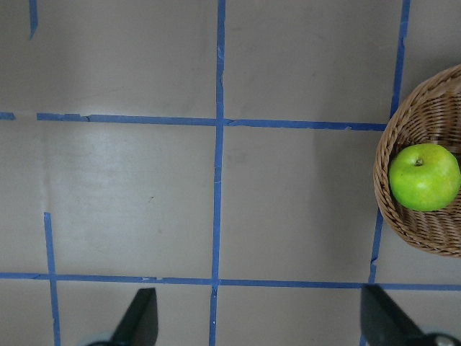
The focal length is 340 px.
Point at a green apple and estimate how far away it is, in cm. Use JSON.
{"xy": [424, 176], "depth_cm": 39.8}
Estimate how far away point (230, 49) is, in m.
0.437
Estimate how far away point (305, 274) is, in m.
0.505
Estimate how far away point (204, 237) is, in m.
0.491
